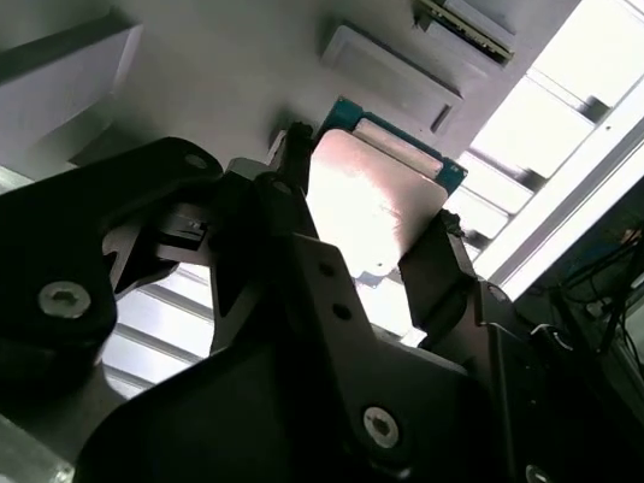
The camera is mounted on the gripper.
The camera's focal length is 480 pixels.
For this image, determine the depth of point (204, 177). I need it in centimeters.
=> 10.4
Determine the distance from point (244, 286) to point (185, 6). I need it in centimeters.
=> 13.7
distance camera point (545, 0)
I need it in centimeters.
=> 17.3
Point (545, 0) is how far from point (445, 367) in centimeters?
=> 15.4
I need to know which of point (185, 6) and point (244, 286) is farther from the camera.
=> point (185, 6)
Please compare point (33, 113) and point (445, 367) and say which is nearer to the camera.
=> point (445, 367)
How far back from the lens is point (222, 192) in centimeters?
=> 10.7
